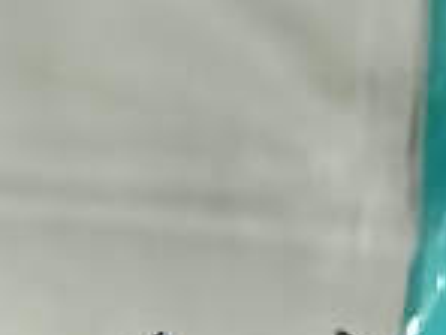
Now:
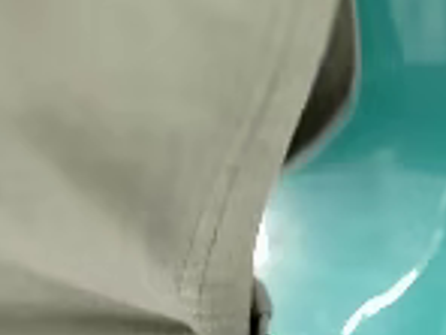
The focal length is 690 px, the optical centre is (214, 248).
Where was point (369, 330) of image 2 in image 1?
out of view
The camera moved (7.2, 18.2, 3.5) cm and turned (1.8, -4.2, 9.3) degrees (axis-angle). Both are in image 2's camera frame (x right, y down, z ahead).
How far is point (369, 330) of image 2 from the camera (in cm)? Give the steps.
Same point in image 1: out of view, so can't triangulate
Depth by eye: about 28.1 cm
